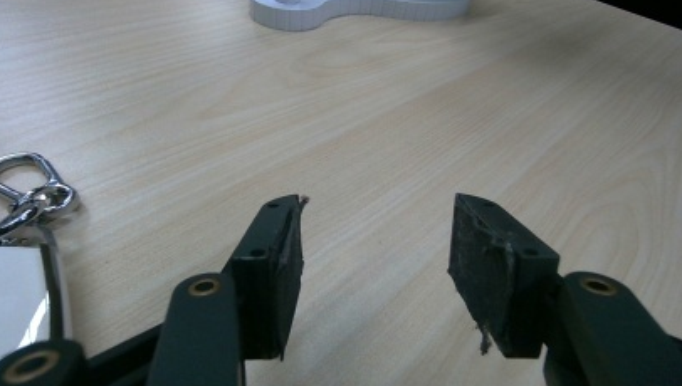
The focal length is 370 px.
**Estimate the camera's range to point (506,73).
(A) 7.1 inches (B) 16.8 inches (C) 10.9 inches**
(C)

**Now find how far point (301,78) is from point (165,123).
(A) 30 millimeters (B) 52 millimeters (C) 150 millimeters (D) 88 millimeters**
(D)

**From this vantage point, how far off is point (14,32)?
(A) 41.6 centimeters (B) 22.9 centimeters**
(B)

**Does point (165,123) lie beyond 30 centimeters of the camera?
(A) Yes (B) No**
(B)

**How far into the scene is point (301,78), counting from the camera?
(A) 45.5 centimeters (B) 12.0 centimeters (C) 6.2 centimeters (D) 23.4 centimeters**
(D)

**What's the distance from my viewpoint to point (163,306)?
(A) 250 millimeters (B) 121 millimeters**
(B)

